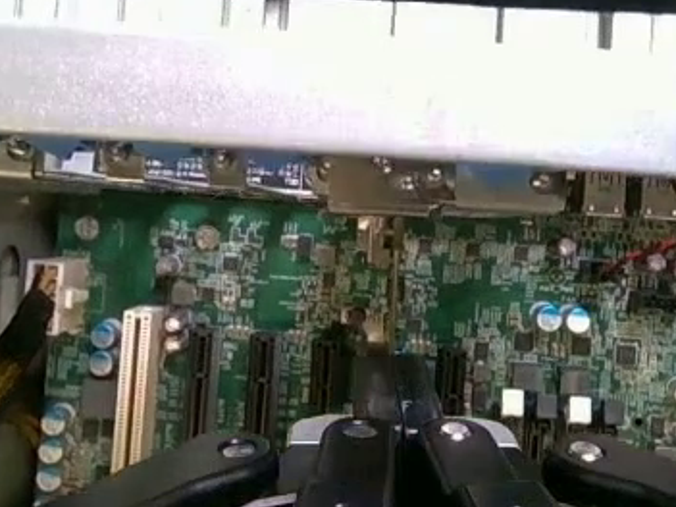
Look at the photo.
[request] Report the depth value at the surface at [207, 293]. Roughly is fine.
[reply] 26 centimeters.
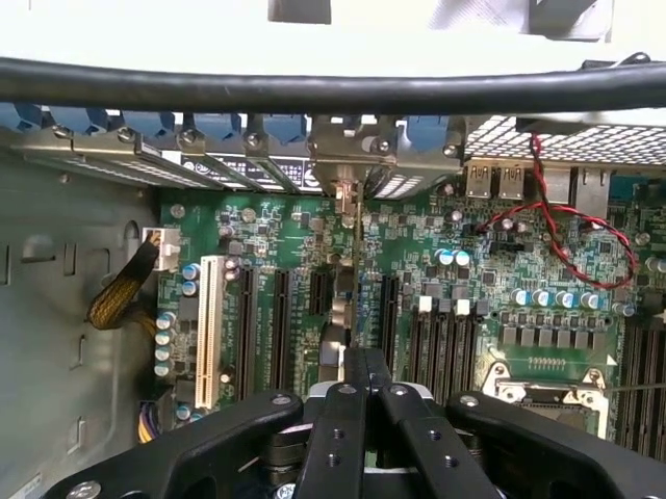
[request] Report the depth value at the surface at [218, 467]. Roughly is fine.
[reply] 9 centimeters.
